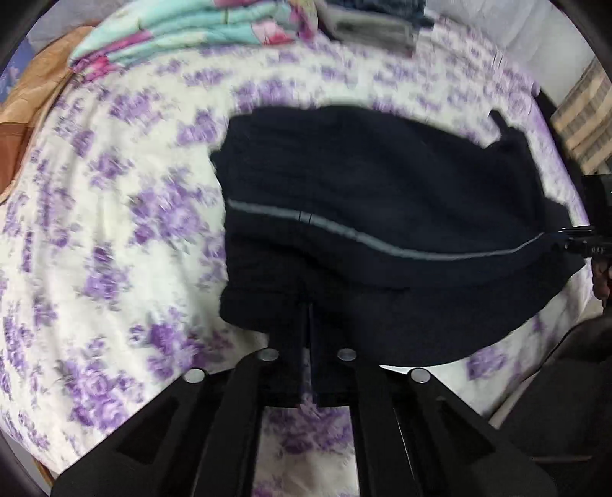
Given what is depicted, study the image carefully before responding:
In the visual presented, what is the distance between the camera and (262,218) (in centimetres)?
12.0

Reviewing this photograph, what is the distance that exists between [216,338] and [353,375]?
0.086 m

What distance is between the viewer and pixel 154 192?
0.148 metres

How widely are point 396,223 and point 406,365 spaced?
9.0cm

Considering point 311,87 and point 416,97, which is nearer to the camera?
point 311,87

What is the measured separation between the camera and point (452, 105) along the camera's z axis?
288 mm

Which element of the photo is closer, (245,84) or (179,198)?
(179,198)

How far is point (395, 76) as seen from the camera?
282 mm

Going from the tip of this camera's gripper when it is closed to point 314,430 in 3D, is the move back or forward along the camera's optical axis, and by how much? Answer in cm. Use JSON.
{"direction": "back", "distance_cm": 2.0}

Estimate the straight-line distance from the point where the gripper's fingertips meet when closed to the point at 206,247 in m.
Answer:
0.074

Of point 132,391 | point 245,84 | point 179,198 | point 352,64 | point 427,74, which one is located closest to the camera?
point 132,391

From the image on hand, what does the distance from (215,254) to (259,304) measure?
4.9 cm

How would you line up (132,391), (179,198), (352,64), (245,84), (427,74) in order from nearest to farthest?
(132,391)
(179,198)
(245,84)
(352,64)
(427,74)

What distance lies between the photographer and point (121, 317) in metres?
0.111

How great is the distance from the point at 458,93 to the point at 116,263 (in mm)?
588

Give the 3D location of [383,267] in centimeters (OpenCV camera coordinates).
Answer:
(4.4, 0.9, 12.5)

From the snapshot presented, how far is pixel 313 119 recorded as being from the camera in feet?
0.414

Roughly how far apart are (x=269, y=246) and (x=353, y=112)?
3.85 inches

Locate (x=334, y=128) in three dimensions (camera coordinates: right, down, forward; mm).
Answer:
(18, -73, 125)

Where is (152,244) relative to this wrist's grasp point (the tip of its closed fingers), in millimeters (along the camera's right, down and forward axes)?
(-102, -39, 4)

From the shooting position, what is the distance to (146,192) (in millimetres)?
147

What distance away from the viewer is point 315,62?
0.233m

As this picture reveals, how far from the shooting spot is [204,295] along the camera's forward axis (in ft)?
0.429

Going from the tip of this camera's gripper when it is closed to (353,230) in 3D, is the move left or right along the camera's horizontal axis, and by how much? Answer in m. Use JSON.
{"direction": "right", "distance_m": 0.026}

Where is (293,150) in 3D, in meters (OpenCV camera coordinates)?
(-0.006, -0.056, 0.121)

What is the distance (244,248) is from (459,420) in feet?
0.404

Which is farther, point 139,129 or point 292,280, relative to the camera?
point 139,129
